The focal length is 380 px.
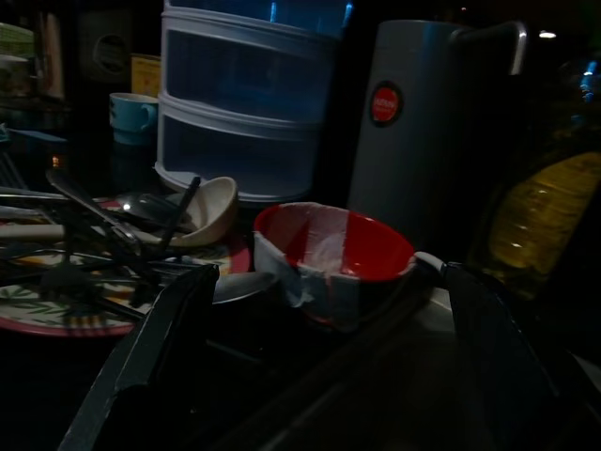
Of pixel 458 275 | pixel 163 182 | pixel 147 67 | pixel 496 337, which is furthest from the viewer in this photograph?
pixel 147 67

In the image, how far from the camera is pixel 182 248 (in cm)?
32.6

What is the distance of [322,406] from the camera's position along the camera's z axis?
272mm

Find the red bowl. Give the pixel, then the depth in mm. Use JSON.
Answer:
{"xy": [334, 255], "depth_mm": 357}

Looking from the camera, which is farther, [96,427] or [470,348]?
[470,348]

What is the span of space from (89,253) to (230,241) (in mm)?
120

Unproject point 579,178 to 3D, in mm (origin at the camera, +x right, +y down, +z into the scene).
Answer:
(269, -32, 365)

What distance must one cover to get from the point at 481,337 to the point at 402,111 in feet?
1.134

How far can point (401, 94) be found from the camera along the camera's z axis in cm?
39.7

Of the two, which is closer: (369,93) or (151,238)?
(151,238)

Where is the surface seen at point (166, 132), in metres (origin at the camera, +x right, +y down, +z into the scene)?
(-0.181, -0.107, 0.507)

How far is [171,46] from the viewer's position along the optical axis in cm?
46.8

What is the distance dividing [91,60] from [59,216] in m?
0.511

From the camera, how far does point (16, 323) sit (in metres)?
0.213

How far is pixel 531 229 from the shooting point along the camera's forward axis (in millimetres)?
396

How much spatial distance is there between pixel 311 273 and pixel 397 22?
295mm

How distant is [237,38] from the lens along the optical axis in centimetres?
42.4

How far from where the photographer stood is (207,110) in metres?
0.458
